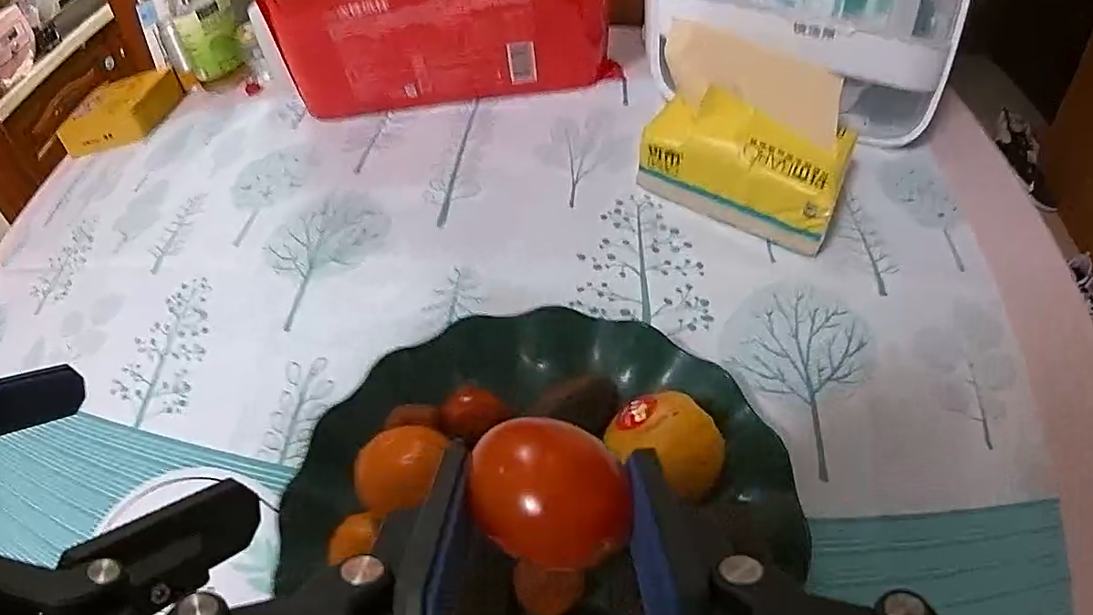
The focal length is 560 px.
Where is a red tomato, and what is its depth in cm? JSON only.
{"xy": [551, 492], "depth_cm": 10.1}
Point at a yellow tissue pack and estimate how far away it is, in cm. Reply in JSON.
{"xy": [747, 166], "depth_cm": 31.7}
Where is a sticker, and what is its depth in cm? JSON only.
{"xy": [638, 413], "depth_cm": 22.4}
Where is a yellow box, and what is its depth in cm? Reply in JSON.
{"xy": [122, 111], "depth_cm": 48.4}
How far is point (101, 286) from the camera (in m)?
0.371
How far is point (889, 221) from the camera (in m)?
0.349
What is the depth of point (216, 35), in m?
0.495
